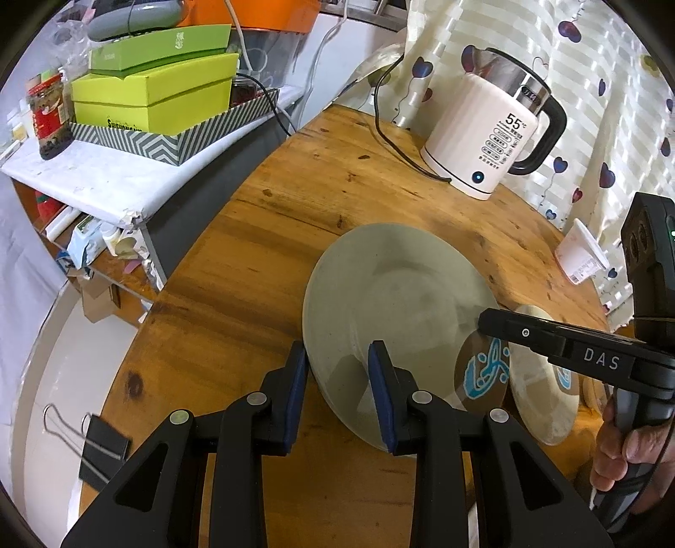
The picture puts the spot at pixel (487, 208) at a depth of 35.0cm.
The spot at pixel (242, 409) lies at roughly 7.0cm from the camera.
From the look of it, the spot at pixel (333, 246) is 14.3cm from the camera.
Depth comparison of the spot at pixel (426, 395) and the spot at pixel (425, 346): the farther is the spot at pixel (425, 346).
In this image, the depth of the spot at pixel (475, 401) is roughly 13.1cm.
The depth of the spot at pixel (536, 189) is 48.3cm.
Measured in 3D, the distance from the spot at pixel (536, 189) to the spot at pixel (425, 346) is 63.4cm.
